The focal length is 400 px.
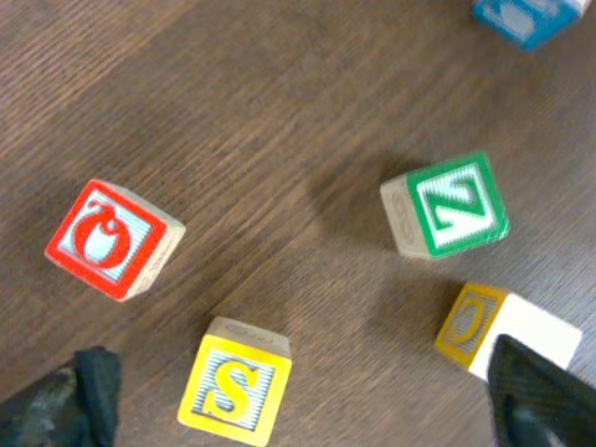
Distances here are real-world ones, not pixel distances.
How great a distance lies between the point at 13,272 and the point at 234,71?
0.120m

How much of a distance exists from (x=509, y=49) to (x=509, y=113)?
0.028m

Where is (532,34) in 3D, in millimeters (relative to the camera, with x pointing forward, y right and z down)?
(163, 94, -76)

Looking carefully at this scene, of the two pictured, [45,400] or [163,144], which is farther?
[163,144]

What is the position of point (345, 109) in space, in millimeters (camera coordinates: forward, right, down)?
(168, 20, -47)

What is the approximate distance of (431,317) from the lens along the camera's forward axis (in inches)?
6.61

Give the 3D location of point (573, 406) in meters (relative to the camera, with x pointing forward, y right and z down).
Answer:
(0.065, 0.044, 0.030)

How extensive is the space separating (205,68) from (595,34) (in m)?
0.169

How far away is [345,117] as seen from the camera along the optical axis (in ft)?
0.550

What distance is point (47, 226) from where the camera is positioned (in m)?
0.157

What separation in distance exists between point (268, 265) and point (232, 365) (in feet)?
0.148

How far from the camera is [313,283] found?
16.5cm

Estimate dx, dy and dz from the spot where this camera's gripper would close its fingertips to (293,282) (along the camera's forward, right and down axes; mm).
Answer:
(69, 1, -10)

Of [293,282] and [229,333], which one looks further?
[293,282]

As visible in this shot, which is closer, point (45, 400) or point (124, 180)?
point (45, 400)

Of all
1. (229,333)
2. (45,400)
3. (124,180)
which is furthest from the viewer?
(124,180)

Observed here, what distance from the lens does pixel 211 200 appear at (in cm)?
16.3

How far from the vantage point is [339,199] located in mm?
167

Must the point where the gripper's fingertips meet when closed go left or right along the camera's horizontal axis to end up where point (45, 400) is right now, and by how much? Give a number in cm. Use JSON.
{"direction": "left", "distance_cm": 4.1}

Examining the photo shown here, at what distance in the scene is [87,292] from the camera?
0.518ft

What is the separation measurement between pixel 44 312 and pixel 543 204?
0.210m

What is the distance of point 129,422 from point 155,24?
161mm

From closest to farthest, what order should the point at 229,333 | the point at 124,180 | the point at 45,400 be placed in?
the point at 45,400 → the point at 229,333 → the point at 124,180

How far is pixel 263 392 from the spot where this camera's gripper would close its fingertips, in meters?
0.043

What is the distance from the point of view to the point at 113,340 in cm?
15.8

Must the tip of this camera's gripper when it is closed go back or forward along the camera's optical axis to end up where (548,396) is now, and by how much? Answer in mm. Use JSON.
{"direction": "back", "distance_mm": 24}

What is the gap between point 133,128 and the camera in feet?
0.528
